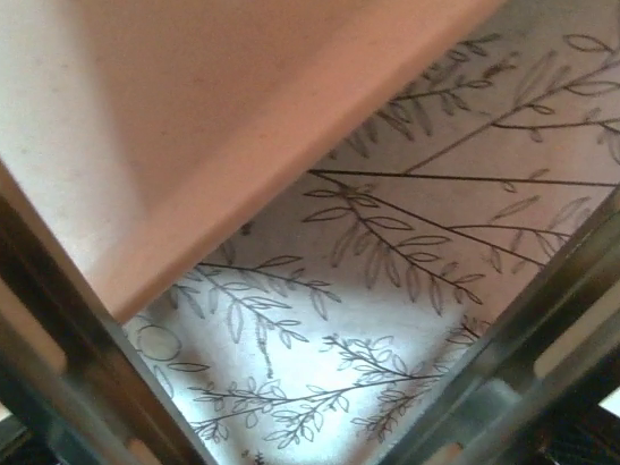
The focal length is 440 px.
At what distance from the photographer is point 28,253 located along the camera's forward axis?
49 millimetres

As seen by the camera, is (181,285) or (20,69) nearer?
(20,69)

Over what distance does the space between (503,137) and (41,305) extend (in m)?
0.072

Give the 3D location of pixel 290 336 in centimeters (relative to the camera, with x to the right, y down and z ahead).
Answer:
(-0.4, 2.1, 9.1)

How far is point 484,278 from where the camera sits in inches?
3.39

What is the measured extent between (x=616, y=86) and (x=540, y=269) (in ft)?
0.110

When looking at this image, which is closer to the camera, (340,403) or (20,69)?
(20,69)

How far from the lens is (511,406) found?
0.220ft

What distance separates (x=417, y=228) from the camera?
3.18 inches

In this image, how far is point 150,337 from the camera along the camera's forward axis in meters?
0.089

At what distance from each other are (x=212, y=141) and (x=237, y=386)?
5.5 centimetres

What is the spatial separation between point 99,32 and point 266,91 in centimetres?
2.5

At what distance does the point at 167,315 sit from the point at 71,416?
0.034 meters

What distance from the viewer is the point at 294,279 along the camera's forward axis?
0.277ft

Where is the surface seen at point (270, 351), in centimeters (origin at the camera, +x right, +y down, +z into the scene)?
(-0.8, 2.5, 9.2)

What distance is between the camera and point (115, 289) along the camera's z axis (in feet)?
0.261

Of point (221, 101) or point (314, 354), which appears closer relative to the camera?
point (221, 101)

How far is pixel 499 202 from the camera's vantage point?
7.9cm

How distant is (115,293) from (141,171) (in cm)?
2.4

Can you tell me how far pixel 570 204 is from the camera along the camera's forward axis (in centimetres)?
8.0

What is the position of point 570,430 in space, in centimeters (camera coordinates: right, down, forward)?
(3.9, 3.0, 6.7)
